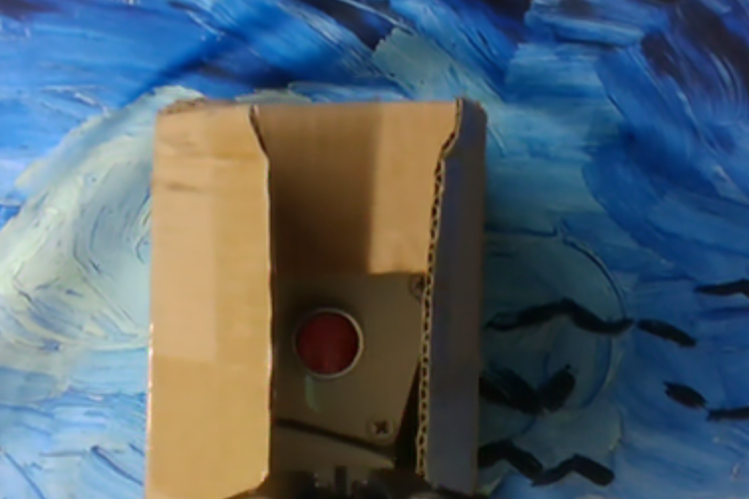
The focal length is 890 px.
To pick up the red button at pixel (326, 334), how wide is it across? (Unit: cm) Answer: 2.5
